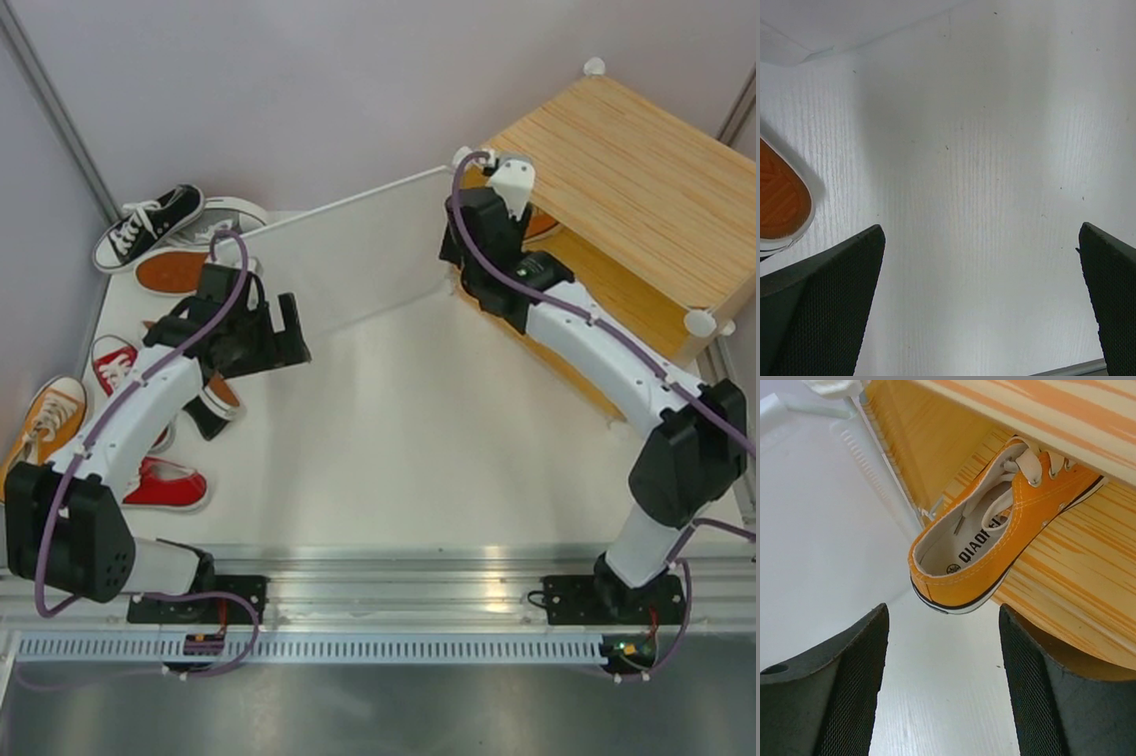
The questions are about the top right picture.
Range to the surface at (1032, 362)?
35.7cm
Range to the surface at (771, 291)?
8.1cm
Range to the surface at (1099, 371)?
38.6cm
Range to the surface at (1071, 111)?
28.9cm
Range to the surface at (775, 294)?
7.8cm
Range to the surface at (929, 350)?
32.4cm
